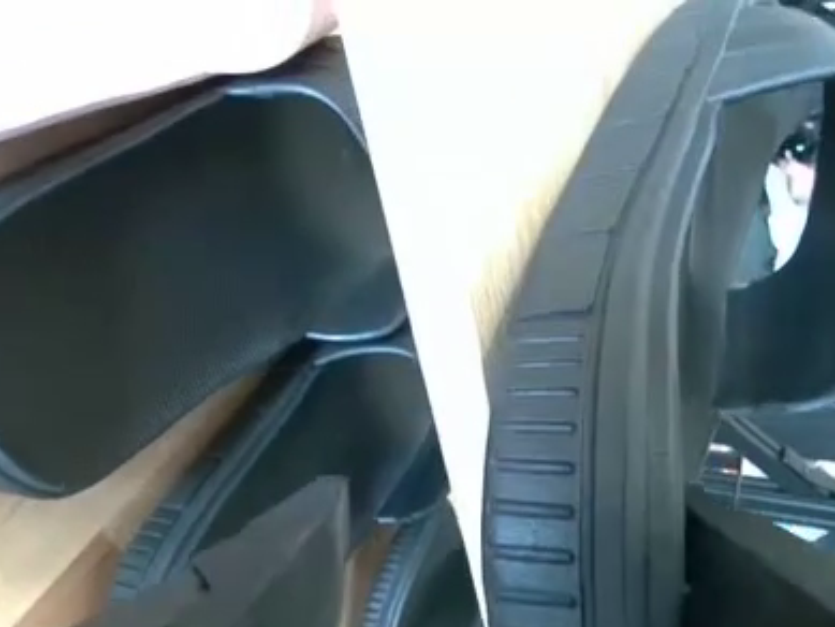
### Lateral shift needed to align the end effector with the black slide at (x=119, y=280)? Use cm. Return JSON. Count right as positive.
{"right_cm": -10.3}

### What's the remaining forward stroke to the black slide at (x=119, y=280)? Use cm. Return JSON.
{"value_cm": 9.5}

